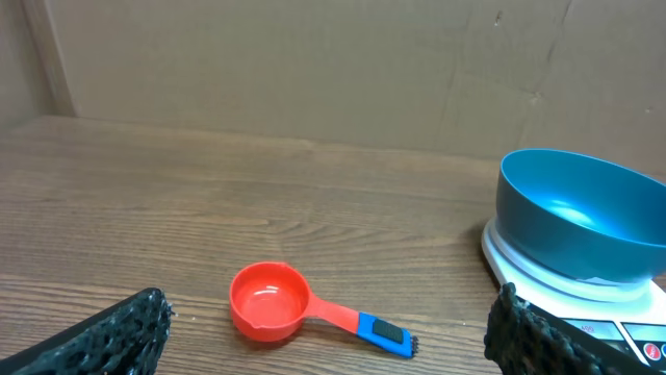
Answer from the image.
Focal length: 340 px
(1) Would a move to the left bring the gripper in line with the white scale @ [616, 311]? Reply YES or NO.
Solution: NO.
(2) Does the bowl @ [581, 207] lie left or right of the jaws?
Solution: right
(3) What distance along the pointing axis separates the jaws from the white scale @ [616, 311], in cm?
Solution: 14.3
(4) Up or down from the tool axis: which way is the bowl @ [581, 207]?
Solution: down
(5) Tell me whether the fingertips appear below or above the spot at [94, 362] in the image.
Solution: Above.
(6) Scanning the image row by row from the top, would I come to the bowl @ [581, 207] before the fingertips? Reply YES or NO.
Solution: YES.
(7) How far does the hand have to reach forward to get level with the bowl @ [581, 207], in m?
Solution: 0.262
